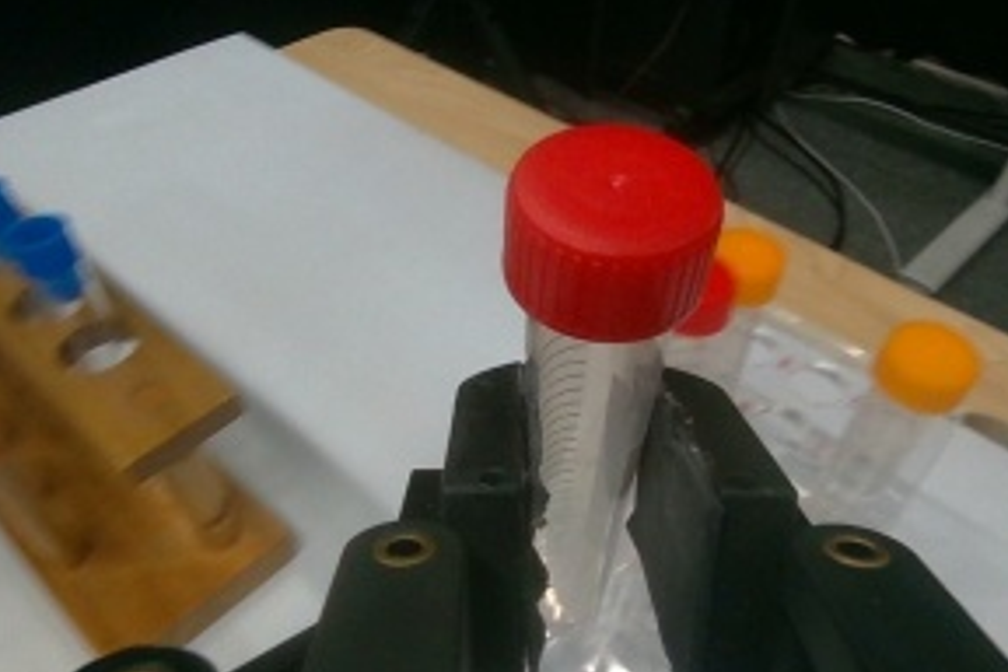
Is the measured width of the blue cap at column 33, row 243 below 2.9 cm?

yes

Against the blue cap at column 33, row 243, is the red-capped test tube nearer to or farther from the camera? Reply closer or farther.

closer

Down or up in the picture: which way must the orange cap at column 925, row 369 go to end up at the blue cap at column 33, row 243?

up

In the image, should the red-capped test tube move up or down to reach the orange cap at column 925, row 369?

down

Determine if the red-capped test tube sits right or left of the blue cap at column 33, row 243 in the picture.

right

Which is it in the photo: is the orange cap at column 925, row 369 to the left or to the right of the red-capped test tube?

right

